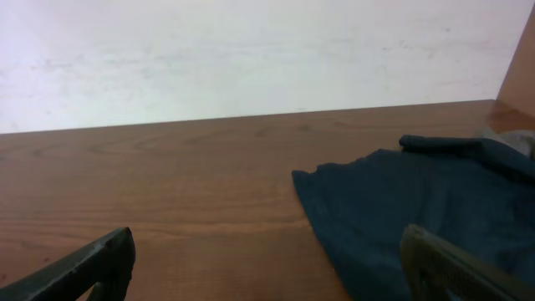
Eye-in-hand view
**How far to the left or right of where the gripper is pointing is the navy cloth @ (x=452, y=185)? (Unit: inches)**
8.9 in right to line up with the navy cloth @ (x=452, y=185).

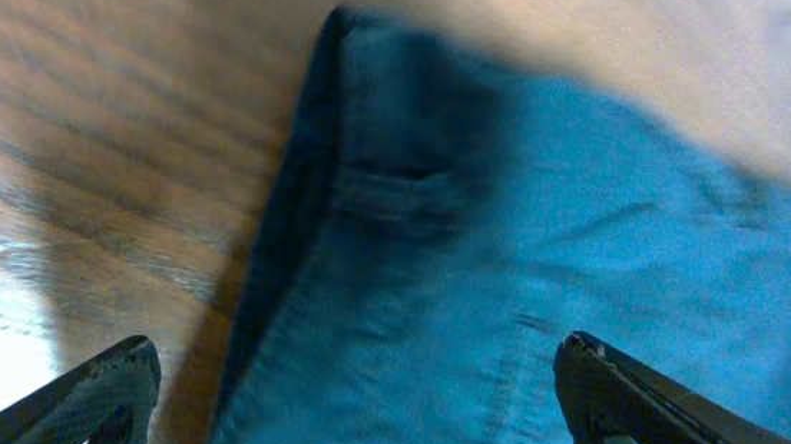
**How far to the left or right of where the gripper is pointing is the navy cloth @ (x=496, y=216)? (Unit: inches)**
2.2 in right to line up with the navy cloth @ (x=496, y=216).

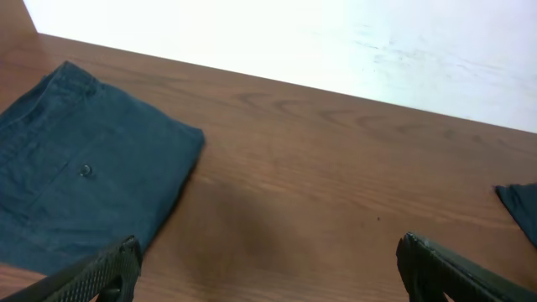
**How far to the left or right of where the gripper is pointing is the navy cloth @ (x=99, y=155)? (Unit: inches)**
9.1 in left to line up with the navy cloth @ (x=99, y=155).

